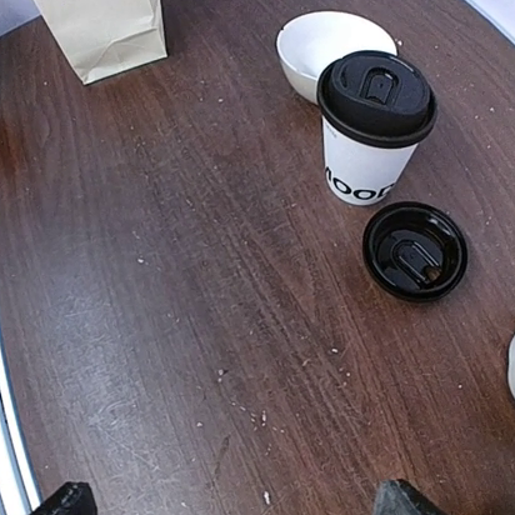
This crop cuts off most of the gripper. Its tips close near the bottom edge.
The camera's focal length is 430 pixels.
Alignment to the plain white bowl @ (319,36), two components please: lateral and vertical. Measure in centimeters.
9.3 cm right; 16.9 cm up.
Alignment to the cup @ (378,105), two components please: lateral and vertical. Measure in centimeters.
9.4 cm right; 9.3 cm up.
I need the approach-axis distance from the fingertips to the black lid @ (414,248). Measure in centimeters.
About 25.6 cm.
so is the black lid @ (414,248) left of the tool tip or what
No.
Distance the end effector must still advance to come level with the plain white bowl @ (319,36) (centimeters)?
About 39.7 cm.
